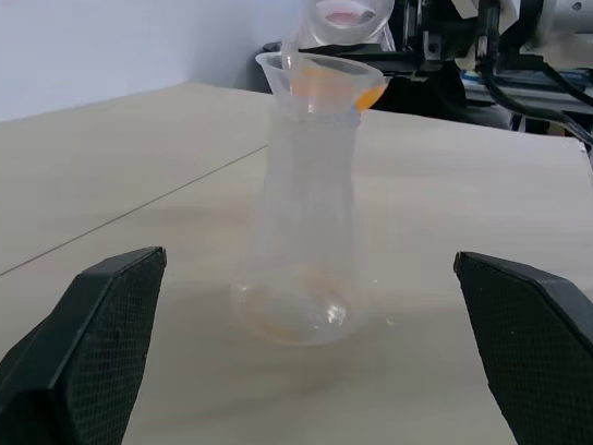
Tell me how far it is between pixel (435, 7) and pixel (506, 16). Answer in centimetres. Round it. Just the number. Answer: 4
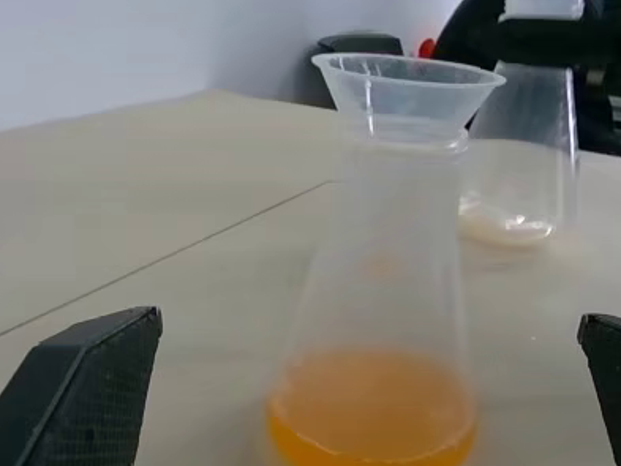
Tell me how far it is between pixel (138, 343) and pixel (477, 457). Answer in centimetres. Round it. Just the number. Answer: 18
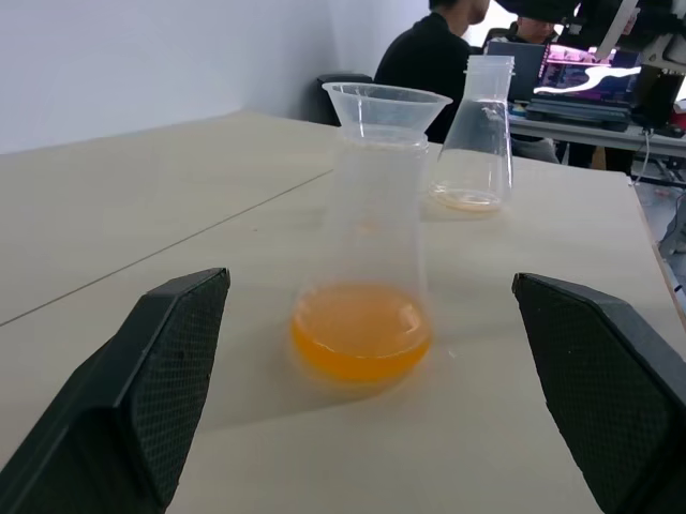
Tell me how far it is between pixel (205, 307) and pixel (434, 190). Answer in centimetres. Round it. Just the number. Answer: 42
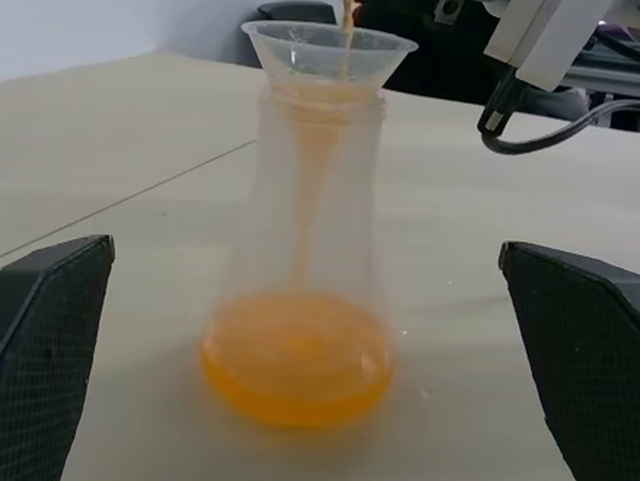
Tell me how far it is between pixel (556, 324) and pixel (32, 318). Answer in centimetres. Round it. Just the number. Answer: 7
